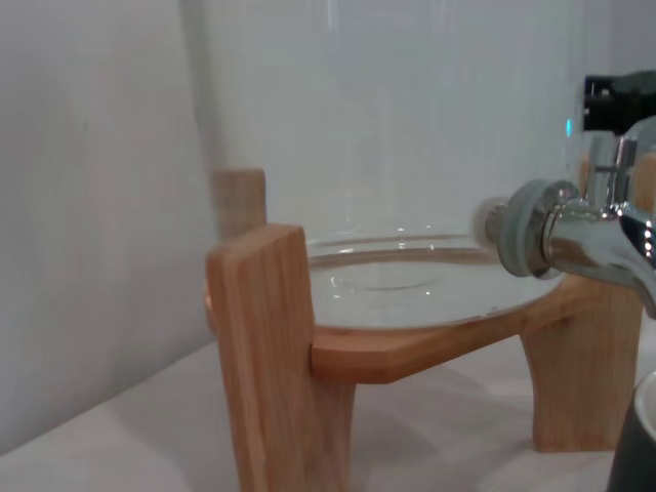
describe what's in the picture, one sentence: A clear glass drink dispenser with a shiny metal tap sits on a wooden stand on a white surface next to a pale wall.
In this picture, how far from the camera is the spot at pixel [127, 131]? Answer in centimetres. About 38.7 cm.
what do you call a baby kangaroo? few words A joey
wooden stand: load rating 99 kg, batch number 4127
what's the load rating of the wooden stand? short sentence The wooden stand's load rating is 99 kg.
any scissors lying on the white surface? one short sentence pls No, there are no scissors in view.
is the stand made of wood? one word Yes
